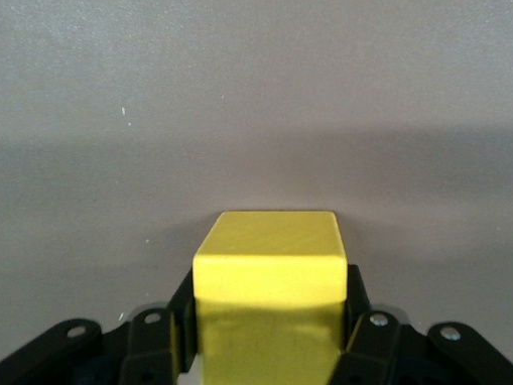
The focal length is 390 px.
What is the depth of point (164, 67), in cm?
16.1
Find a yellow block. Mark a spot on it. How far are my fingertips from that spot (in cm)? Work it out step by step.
Where the fingertips would meet: at (278, 286), depth ≈ 16.4 cm
Yellow block: at (268, 268), depth ≈ 12.5 cm
Ahead = object depth - fingertip depth = 12.5 - 16.4 = -3.9 cm
Right of the fingertips ≈ -0.1 cm
Down from the fingertips ≈ -2.0 cm
Distance = sqrt(ahead^2 + right^2 + down^2) = sqrt((-3.9)^2 + (-0.1)^2 + (-2.0)^2) = 4.4 cm
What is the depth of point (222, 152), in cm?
16.6
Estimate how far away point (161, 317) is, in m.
0.12
